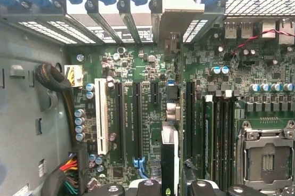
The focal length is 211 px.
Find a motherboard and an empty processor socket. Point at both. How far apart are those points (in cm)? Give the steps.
Motherboard: pixel (258, 56), depth ≈ 24.3 cm
Empty processor socket: pixel (268, 157), depth ≈ 25.3 cm
Difference across the image ≈ 12.2 cm
Depth difference = 25.3 - 24.3 = 1.0 cm
Total distance = sqrt(difference across the image^2 + depth difference^2) = sqrt(12.2^2 + 1.0^2) = 12.2 cm
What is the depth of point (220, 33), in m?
0.235
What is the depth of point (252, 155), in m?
0.251
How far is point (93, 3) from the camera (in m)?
0.130
